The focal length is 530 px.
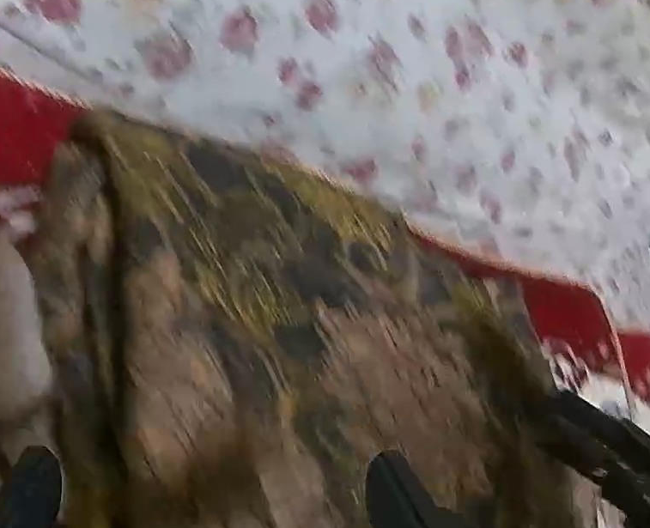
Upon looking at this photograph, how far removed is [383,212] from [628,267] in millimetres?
628

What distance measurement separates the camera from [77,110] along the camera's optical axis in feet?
0.901

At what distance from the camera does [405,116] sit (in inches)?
16.19

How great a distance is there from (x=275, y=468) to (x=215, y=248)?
9.1 centimetres

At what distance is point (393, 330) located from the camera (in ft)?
0.994

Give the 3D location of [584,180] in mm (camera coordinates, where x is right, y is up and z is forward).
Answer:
(338, 114, 622)

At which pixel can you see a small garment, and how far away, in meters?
(262,302), 0.222 meters

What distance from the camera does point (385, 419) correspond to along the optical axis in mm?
244

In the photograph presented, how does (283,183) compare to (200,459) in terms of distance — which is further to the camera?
(283,183)

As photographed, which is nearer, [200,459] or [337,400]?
[200,459]

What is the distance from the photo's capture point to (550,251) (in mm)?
640

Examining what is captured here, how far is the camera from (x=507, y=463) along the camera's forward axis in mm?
312

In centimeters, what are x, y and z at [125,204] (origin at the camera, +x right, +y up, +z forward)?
(-7.2, 2.3, 18.4)

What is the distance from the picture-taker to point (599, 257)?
735 millimetres

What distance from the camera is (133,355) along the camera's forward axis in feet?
0.504

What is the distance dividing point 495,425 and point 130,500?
26.2cm

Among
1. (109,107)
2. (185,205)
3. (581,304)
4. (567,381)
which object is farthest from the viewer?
(581,304)
